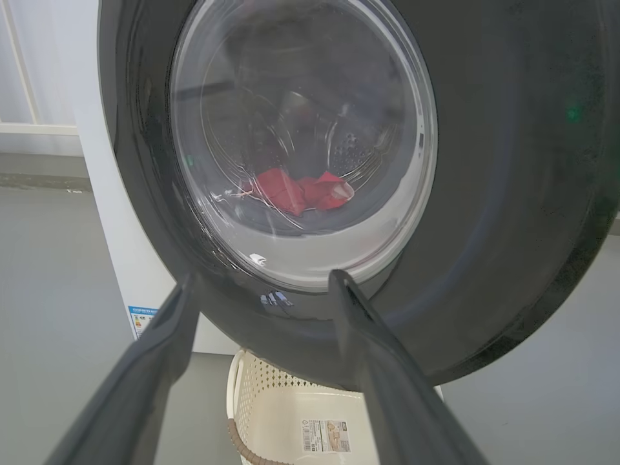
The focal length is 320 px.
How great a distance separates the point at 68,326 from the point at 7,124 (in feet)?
2.864

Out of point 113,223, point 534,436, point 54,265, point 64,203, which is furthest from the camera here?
point 64,203

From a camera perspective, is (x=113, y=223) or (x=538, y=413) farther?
(x=538, y=413)

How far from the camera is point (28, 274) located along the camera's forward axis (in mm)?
709

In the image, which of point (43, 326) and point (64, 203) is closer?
point (43, 326)

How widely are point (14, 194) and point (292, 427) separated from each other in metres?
1.279

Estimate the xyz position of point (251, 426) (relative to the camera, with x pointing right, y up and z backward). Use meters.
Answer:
(-0.092, -0.306, -0.492)

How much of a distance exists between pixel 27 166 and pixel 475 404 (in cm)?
150.9

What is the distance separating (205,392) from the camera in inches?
21.04

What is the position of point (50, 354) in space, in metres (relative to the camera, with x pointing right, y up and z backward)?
(-0.492, -0.235, -0.542)

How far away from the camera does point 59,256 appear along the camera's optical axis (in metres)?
0.781

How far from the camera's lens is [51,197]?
104.6 cm

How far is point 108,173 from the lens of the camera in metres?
0.387

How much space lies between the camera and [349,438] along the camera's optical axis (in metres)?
0.501

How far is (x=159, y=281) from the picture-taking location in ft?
1.597

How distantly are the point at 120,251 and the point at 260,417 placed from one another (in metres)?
0.345

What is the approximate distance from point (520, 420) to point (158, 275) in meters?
0.663

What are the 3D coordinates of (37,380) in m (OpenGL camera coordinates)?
(-0.477, -0.262, -0.496)

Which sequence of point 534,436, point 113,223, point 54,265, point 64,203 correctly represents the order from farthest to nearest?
point 64,203, point 54,265, point 534,436, point 113,223

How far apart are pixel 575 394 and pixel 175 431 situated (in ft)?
2.403

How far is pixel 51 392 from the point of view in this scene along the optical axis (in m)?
0.484

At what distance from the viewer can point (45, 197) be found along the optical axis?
40.71 inches
